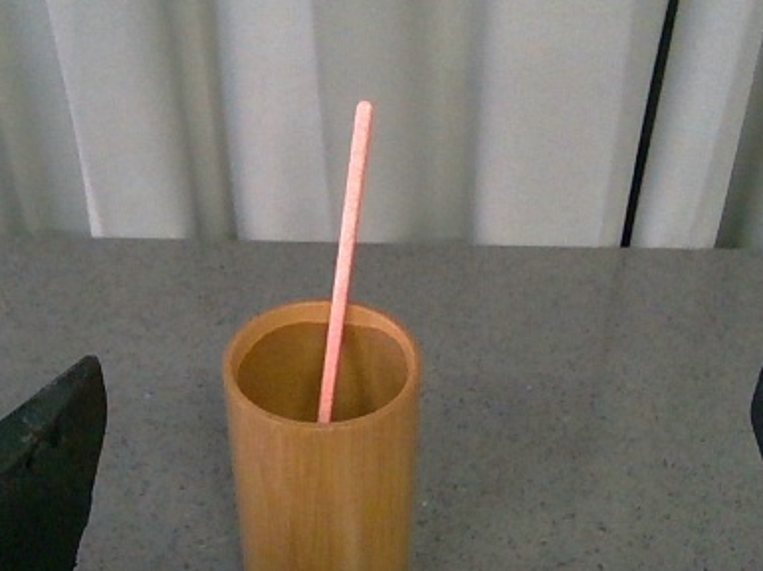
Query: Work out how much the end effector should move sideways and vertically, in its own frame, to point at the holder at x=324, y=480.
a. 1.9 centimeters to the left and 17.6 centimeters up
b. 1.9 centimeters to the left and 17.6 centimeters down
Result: b
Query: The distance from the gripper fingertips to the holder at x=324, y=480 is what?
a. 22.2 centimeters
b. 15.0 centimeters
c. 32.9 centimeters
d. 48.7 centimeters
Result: a
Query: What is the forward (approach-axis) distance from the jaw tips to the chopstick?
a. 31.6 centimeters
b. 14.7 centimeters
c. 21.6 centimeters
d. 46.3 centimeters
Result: c
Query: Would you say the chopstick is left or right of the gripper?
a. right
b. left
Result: b
